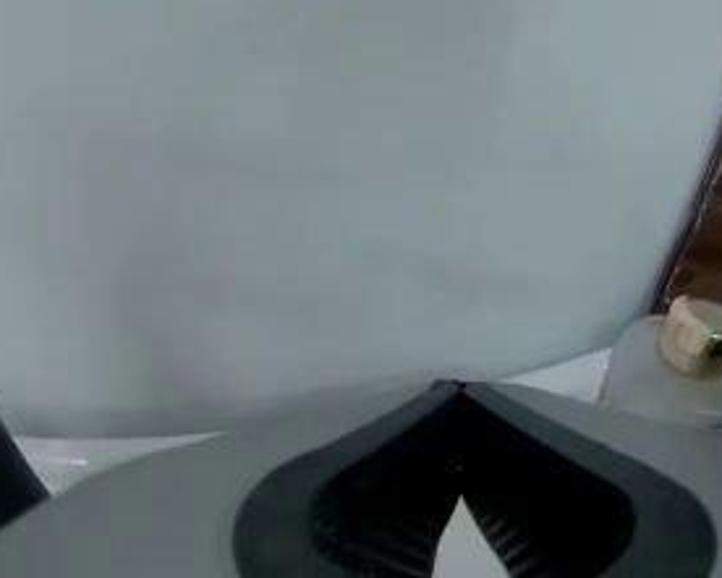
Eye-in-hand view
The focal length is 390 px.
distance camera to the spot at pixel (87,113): 139 millimeters
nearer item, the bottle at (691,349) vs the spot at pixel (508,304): the bottle at (691,349)
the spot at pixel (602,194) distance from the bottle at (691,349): 116 millimeters
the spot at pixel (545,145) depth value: 175 millimeters
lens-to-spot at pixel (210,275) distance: 179 millimeters
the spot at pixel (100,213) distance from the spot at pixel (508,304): 206 millimeters
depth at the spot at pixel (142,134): 147 millimeters
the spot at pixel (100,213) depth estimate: 158 millimeters
